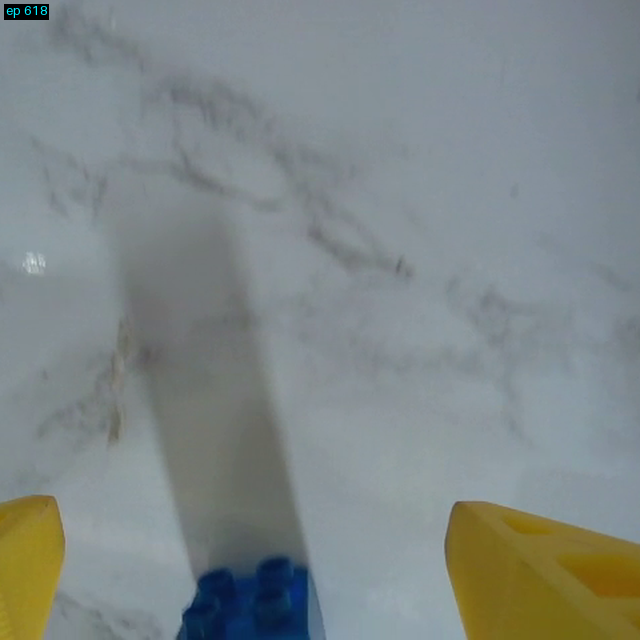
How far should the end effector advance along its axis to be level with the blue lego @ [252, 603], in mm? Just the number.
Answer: 13
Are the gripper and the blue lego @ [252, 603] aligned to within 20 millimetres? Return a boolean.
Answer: false
